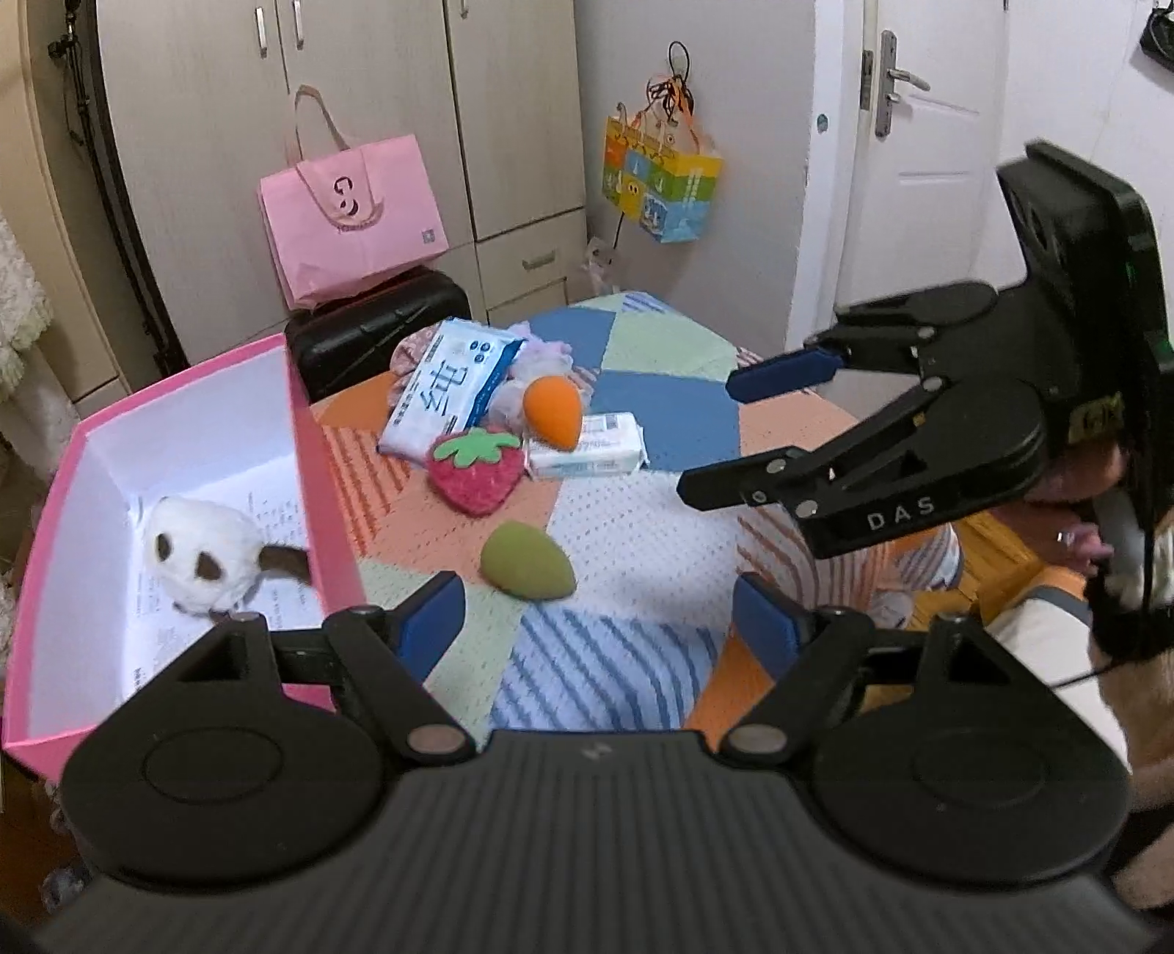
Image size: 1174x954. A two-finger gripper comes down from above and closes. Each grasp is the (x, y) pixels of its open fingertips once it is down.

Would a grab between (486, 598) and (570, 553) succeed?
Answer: Yes

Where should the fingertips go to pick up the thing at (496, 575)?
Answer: [[465, 580], [593, 567]]

